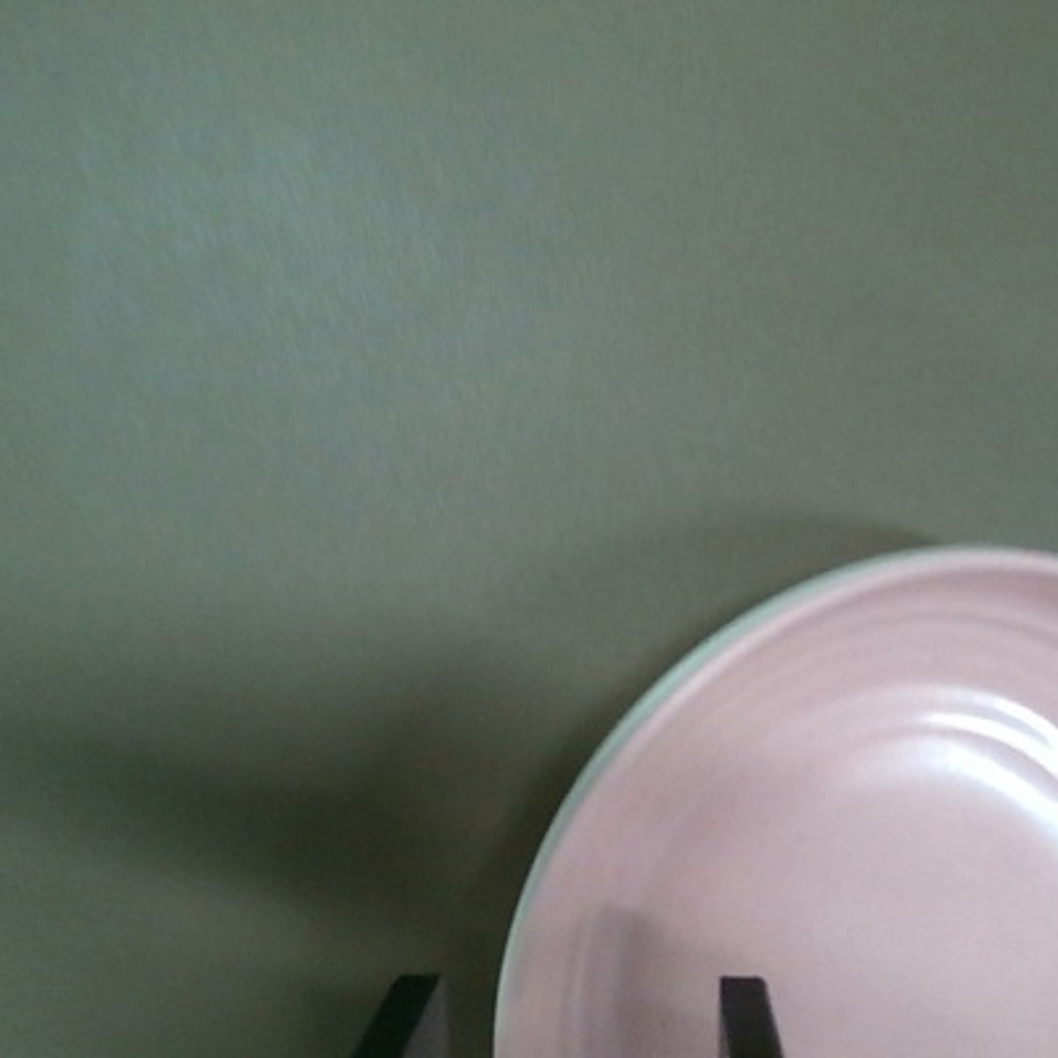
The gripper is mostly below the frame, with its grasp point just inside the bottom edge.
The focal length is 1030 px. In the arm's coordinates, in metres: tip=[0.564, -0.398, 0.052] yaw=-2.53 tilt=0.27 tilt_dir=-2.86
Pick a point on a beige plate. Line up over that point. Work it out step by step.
Beige plate: at (585, 808)
Spot straight below the gripper: (540, 933)
Error right in the image: about 0.010 m
Error up in the image: about 0.025 m
Image right, in the arm's axes = (cos(yaw), sin(yaw)) = (cos(-2.53), sin(-2.53)) = (-0.819, -0.574)
Image up, in the arm's axes = (-sin(yaw), cos(yaw)) = (0.574, -0.819)
Move = error right * image right + error up * image up = 0.010 * (-0.819, -0.574) + 0.025 * (0.574, -0.819) = (0.006, -0.026) m
Goal = tip + move = (0.564, -0.398) + (0.006, -0.026) = (0.570, -0.424) m
Distance to move = sqrt(0.006^2 + (-0.026)^2) = 0.027 m
Lined up before the move (within 0.02 m)? 0.027 >= 0.02, so no
